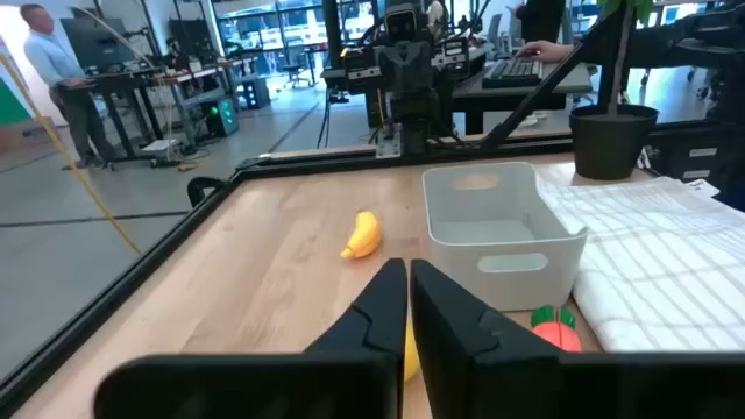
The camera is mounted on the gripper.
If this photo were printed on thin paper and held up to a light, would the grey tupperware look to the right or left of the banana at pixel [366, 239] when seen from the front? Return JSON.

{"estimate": "right"}

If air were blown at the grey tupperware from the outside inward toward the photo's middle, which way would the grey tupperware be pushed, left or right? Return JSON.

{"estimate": "left"}

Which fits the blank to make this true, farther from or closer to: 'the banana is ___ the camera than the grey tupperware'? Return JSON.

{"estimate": "farther from"}

